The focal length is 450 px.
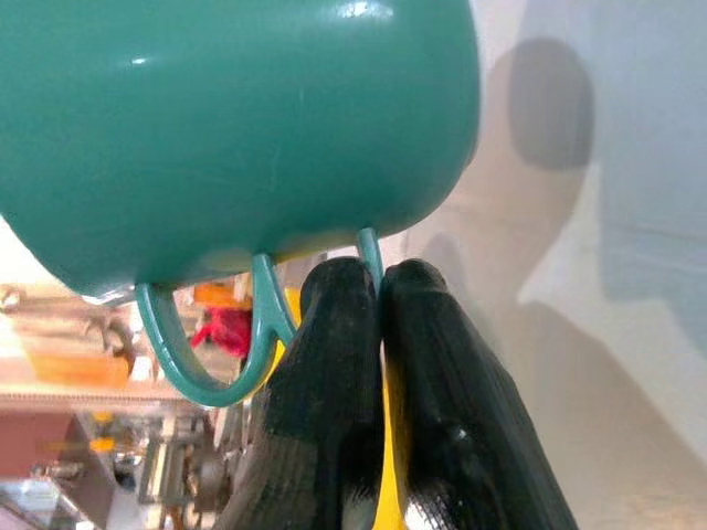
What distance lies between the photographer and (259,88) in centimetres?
8.4

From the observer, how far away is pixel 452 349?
6.6cm

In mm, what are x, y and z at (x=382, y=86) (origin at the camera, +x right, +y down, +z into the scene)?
(6, -35, 89)

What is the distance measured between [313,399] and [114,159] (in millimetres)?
60

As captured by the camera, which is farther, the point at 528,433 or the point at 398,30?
the point at 398,30

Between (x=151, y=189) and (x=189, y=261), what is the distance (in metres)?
0.020

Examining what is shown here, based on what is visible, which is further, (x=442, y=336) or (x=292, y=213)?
(x=292, y=213)

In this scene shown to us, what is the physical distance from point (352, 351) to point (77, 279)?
0.070 m

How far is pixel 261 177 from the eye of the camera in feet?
0.300

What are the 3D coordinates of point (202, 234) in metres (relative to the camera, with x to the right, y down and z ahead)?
(-0.033, -0.006, 0.098)

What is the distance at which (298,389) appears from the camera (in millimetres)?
61

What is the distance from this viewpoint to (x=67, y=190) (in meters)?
0.086

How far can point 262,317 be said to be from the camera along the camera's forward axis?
0.357 feet

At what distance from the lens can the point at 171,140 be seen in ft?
0.279

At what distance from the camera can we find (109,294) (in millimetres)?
107

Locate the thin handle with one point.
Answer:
(209,358)

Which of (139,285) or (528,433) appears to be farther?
(139,285)
